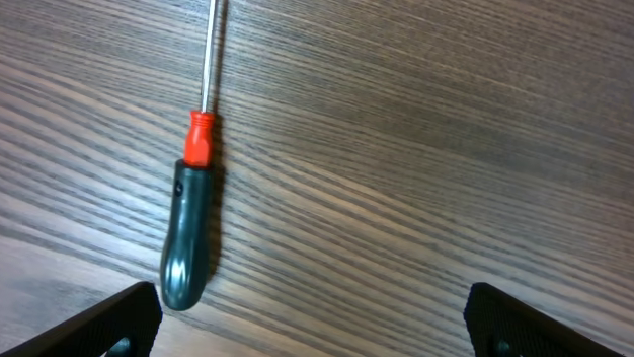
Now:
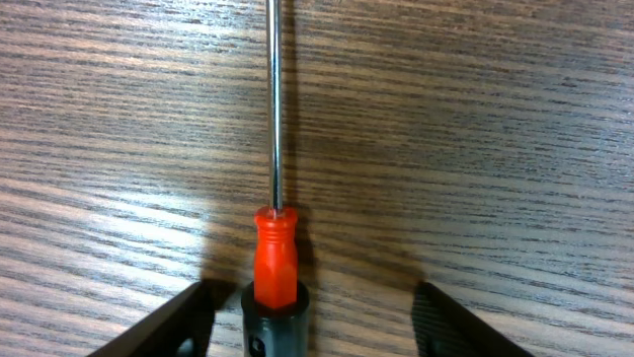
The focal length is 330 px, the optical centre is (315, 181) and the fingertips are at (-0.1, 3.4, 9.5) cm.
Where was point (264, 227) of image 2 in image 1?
[194, 117]
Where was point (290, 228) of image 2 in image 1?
[209, 120]
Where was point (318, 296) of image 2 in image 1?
[226, 180]
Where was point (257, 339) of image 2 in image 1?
[180, 183]
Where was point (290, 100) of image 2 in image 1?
[219, 54]
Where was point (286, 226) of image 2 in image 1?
[207, 118]
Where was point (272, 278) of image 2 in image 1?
[194, 146]
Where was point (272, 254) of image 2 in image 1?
[196, 132]
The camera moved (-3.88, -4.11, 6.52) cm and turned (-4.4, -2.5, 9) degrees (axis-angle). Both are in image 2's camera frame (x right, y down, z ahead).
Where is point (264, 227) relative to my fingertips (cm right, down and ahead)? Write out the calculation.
Match in image 1: (194, 117)
Lens distortion: small
Without the rotation = (194, 117) rotated by (4.4, 2.5, -9) degrees = (198, 110)
Parallax in y = 110 - 227 = -117 px
Pixels from centre = 110 - 181 = -71 px
Depth = (focal length * move down - pixels from centre * move ahead) / parallax = (330 * (-4.11) - (-71) * 6.52) / (-117) = (-1356.3 - (-462.92)) / (-117) = -893.38 / (-117) = 7.6 cm
Right of the camera = (x - centre x) * depth / focal length = (264 - 315) * 7.6 / 330 = -1.2 cm
Down from the camera = (y - centre y) * depth / focal length = (227 - 181) * 7.6 / 330 = 1.1 cm
From the fingertips = (right, down, depth) - fingertips = (-1.2, 1.1, 7.6) - (-0.1, 3.4, 9.5) = (-1.1, -2.3, -1.9) cm
Between the fingers? no
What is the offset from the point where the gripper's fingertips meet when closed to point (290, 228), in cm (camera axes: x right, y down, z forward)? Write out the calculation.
Match in image 1: (209, 120)
Lens distortion: small
Without the rotation = (209, 120) rotated by (4.4, 2.5, -9) degrees = (213, 111)
Parallax in y = 111 - 228 = -117 px
Pixels from centre = 111 - 181 = -70 px
Depth = (focal length * move down - pixels from centre * move ahead) / parallax = (330 * (-4.11) - (-70) * 6.52) / (-117) = (-1356.3 - (-456.4)) / (-117) = -899.9 / (-117) = 7.7 cm
Right of the camera = (x - centre x) * depth / focal length = (290 - 315) * 7.7 / 330 = -0.6 cm
Down from the camera = (y - centre y) * depth / focal length = (228 - 181) * 7.7 / 330 = 1.1 cm
From the fingertips = (right, down, depth) - fingertips = (-0.6, 1.1, 7.7) - (-0.1, 3.4, 9.5) = (-0.5, -2.3, -1.8) cm
Between the fingers? no
